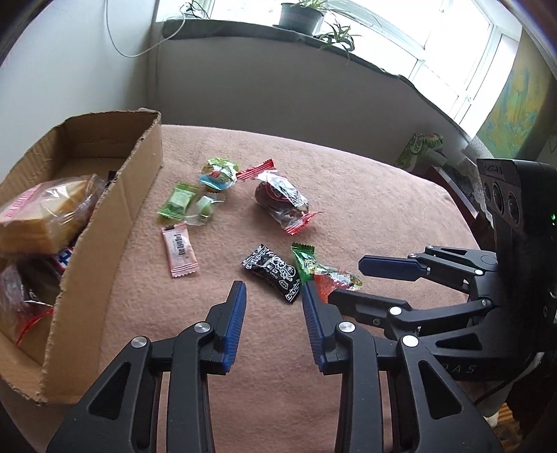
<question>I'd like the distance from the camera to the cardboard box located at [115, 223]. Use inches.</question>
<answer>4.7 in</answer>
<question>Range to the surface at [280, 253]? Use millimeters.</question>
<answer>184 mm</answer>
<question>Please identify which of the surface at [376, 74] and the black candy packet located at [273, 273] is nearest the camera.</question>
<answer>the black candy packet located at [273, 273]</answer>
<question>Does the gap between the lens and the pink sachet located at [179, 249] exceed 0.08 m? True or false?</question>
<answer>true</answer>
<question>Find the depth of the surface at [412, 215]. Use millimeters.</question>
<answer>290 mm</answer>
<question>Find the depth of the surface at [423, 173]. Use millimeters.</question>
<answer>800 mm</answer>
